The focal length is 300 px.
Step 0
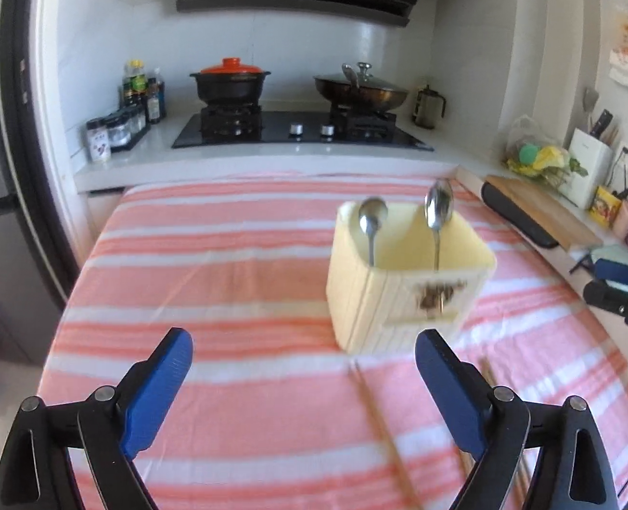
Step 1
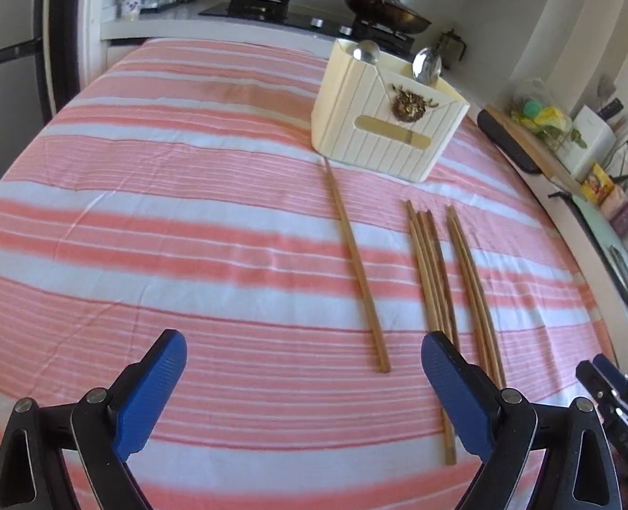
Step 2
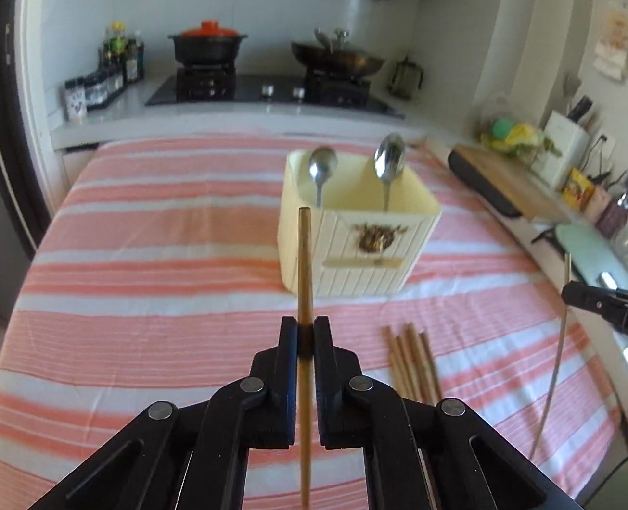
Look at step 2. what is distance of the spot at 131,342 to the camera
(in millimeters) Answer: Approx. 253 millimetres
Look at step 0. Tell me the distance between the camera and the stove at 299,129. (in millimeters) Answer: Approx. 747 millimetres
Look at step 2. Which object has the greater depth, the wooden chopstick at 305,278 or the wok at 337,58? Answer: The wok
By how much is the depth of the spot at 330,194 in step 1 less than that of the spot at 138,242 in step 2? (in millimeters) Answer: 58 millimetres
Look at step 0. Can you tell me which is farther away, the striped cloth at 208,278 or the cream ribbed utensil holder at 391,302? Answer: The striped cloth
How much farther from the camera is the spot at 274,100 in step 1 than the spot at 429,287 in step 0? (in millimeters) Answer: 130 millimetres
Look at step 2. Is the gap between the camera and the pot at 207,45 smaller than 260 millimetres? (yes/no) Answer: No
